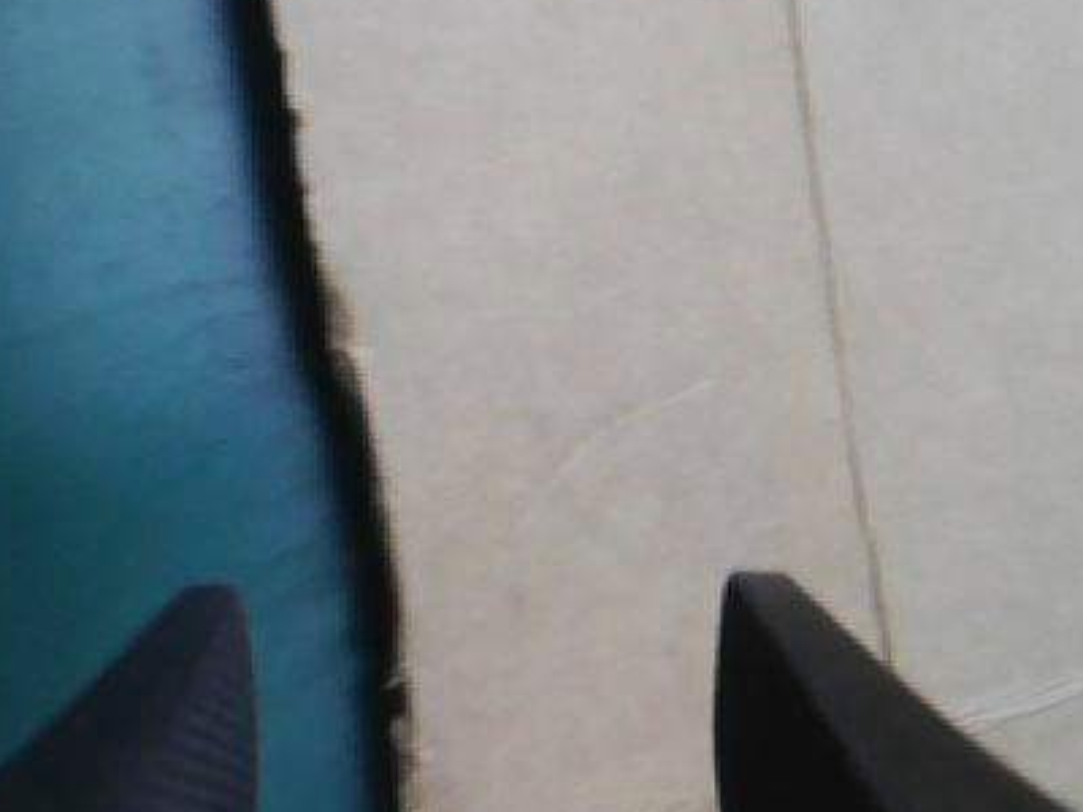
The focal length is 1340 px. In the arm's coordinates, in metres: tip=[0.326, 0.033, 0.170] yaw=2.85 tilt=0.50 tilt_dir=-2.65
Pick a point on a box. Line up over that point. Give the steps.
Box: at (705, 150)
Where the gripper would land: (259, 516)
Gap right in the image ≈ 0.082 m
Gap up in the image ≈ 0.059 m
Image right, in the arm's axes = (cos(yaw), sin(yaw)) = (cos(2.85), sin(2.85)) = (-0.958, 0.287)
Image up, in the arm's axes = (-sin(yaw), cos(yaw)) = (-0.287, -0.958)
Move = gap right · image right + gap up · image up = 0.082 · (-0.958, 0.287) + 0.059 · (-0.287, -0.958) = (-0.095, -0.033) m
New position = tip + move = (0.326, 0.033) + (-0.095, -0.033) = (0.231, 0.000) m
Length of the move = √((-0.095)² + (-0.033)²) = 0.101 m
Lined up already (within 0.02 m)? 0.101 ≥ 0.02, so no
